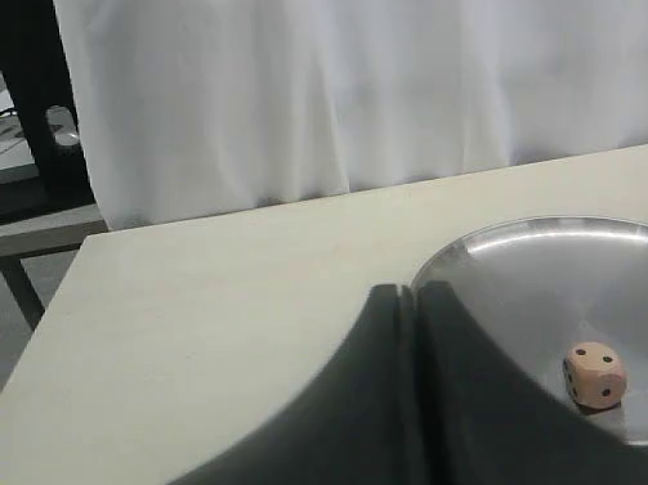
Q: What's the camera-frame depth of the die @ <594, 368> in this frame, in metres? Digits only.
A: 0.367
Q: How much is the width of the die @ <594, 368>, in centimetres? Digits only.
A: 3.6
